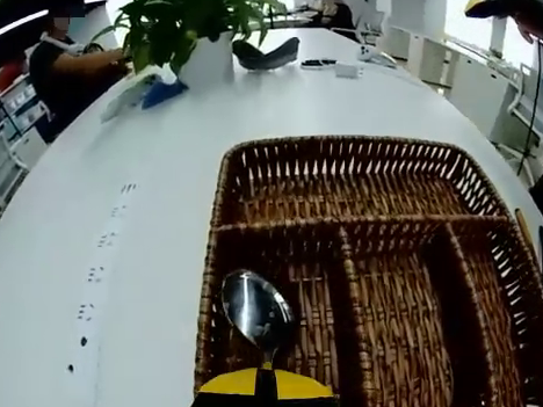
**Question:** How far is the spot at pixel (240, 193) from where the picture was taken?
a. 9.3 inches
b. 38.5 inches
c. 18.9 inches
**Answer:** a.

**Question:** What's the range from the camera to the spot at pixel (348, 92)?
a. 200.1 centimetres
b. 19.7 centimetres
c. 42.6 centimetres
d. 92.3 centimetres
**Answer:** c.

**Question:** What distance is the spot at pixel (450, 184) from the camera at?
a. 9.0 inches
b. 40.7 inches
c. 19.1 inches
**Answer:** a.

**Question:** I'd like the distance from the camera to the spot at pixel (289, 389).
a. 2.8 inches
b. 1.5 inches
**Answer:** a.

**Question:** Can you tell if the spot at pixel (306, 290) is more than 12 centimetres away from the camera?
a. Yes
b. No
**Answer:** a.

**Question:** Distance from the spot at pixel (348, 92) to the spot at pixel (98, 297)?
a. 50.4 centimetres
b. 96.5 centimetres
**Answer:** a.

